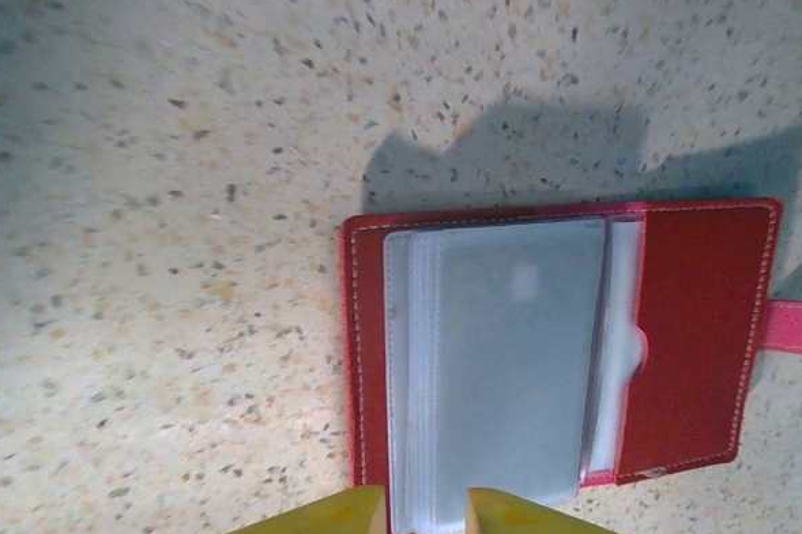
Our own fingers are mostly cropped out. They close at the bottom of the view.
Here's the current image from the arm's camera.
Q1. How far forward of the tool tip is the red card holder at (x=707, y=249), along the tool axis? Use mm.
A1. approximately 105 mm

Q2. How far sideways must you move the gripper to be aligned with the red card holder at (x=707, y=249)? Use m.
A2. 0.096 m to the right

